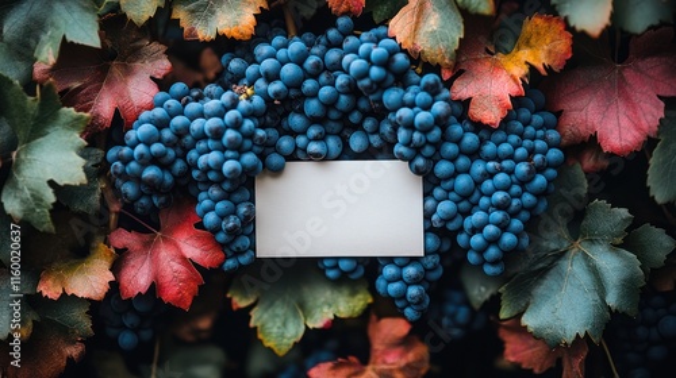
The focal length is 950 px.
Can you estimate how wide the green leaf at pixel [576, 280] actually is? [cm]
8.1 cm
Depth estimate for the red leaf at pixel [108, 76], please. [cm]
53.2 cm
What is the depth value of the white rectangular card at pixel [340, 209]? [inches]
20.6 in
